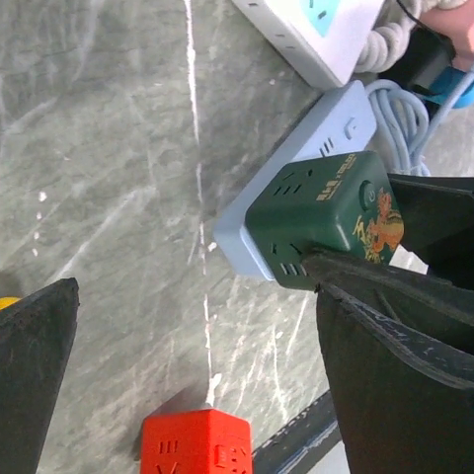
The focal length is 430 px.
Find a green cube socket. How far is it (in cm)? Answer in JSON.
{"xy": [326, 206], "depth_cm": 19.0}
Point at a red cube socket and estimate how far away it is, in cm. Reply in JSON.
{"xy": [195, 441], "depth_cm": 28.6}
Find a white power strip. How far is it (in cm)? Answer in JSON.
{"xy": [317, 30], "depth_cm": 26.4}
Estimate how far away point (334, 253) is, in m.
0.20
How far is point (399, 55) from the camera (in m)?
0.33
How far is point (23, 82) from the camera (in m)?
0.19
